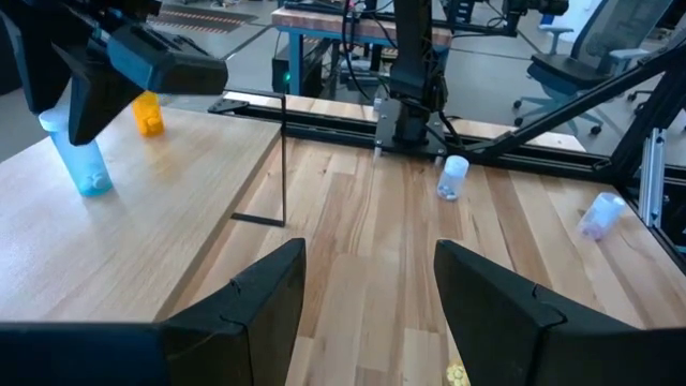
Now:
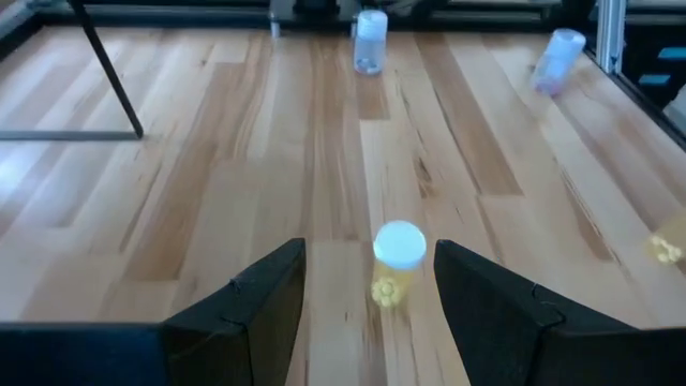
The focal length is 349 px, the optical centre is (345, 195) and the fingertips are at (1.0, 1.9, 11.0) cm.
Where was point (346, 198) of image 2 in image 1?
[429, 298]
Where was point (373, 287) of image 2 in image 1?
[448, 371]
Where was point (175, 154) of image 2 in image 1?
[308, 243]
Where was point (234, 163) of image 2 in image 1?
[348, 257]
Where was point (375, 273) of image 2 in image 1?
[450, 360]
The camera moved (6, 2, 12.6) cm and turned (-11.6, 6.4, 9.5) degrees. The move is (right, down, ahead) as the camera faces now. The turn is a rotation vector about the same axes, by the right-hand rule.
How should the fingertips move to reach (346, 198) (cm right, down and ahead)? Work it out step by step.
Same point in image 1: (429, 298)
Lens distortion: small
Corrected for the turn = (429, 298) rotated by (11.6, -6.4, -9.5) degrees = (396, 212)
Shift in x = 396 − 346 = 50 px
Pixels from centre = 396 − 345 = 51 px
Depth = (focal length × move right − pixels from centre × move ahead) / shift = (349 × 6 − 51 × 12.6) / 50 = (2094 − 642.6) / 50 = 1451.4 / 50 = 29.0 cm
Right of the camera = (x − centre x) × depth / focal length = (346 − 345) × 29.0 / 349 = 0.1 cm
Down from the camera = (y − centre y) × depth / focal length = (198 − 195) × 29.0 / 349 = 0.2 cm
Offset = (right, down, depth) − fingertips = (0.1, 0.2, 29.0) − (1.0, 1.9, 11.0) = (-0.9, -1.7, 18.0) cm
Between the fingers? no
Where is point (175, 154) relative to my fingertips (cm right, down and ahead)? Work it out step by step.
Same point in image 1: (308, 243)
Lens distortion: small
Corrected for the turn = (308, 243) rotated by (11.6, -6.4, -9.5) degrees = (271, 181)
Shift in x = 271 − 175 = 96 px
Pixels from centre = 271 − 345 = -74 px
Depth = (focal length × move right − pixels from centre × move ahead) / shift = (349 × 6 − (-74) × 12.6) / 96 = (2094 − (-932.4)) / 96 = 3026.4 / 96 = 31.5 cm
Right of the camera ≈ -15.5 cm
Down from the camera ≈ -3.7 cm
Offset = (right, down, depth) − fingertips = (-15.5, -3.7, 31.5) − (1.0, 1.9, 11.0) = (-16.5, -5.6, 20.5) cm
Between the fingers? no
